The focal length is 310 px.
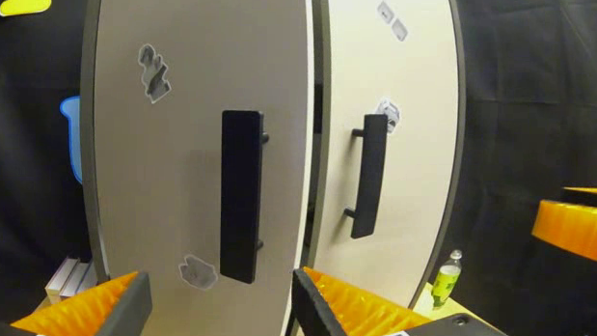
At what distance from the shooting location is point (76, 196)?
75.5cm

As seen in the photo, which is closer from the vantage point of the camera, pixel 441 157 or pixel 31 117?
pixel 441 157

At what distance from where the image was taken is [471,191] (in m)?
0.742

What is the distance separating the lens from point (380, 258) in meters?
0.370

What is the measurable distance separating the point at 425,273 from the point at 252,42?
459mm

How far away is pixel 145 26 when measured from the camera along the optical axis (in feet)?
0.887

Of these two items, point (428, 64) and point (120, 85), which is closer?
point (120, 85)

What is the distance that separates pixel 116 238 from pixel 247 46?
317mm

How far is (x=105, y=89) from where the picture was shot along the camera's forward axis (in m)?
0.304

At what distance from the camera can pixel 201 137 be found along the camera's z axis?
275 millimetres

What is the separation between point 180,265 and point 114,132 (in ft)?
0.635

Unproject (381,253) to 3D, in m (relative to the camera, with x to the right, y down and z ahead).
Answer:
(0.108, 0.122, 0.368)

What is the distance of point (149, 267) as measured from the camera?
1.105ft

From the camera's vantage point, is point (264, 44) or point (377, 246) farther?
point (377, 246)

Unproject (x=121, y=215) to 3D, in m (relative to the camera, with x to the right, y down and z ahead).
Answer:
(-0.215, 0.074, 0.334)

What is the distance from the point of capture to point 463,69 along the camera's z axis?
1.270 feet

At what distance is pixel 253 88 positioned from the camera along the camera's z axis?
0.251 metres

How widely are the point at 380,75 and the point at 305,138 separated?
0.125 meters

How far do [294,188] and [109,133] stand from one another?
0.235m

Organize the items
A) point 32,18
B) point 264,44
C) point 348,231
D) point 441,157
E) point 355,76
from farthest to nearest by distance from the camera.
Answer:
point 32,18
point 441,157
point 348,231
point 355,76
point 264,44

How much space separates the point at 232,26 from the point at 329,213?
0.218 m

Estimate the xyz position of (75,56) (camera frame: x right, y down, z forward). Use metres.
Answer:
(-0.627, -0.357, 0.658)

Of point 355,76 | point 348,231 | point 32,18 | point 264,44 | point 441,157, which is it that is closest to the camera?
point 264,44
